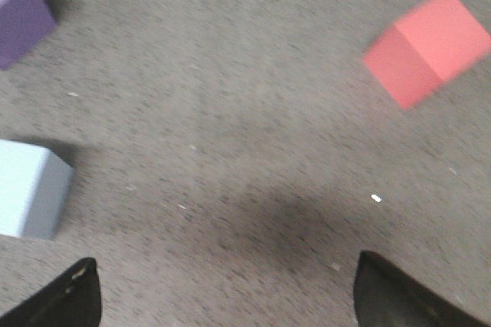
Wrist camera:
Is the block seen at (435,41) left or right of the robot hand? Right.
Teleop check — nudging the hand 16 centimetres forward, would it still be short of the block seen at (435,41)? Yep.
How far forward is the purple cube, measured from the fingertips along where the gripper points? 22.4 centimetres.
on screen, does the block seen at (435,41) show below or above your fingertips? Above.
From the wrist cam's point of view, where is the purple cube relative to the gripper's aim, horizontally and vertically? 16.7 centimetres left and 7.4 centimetres up.
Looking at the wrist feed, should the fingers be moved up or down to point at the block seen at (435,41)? Up.
